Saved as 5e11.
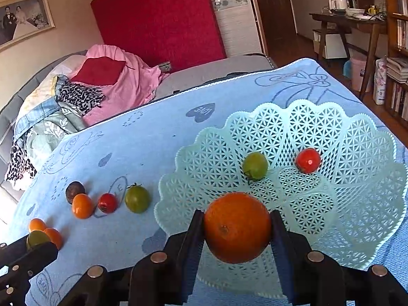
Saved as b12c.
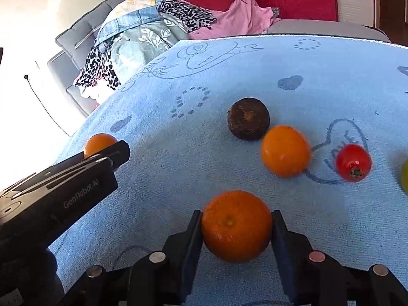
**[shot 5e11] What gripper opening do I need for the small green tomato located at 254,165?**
2.9 cm

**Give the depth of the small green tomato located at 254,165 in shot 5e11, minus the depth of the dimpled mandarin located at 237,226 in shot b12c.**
13.1 cm

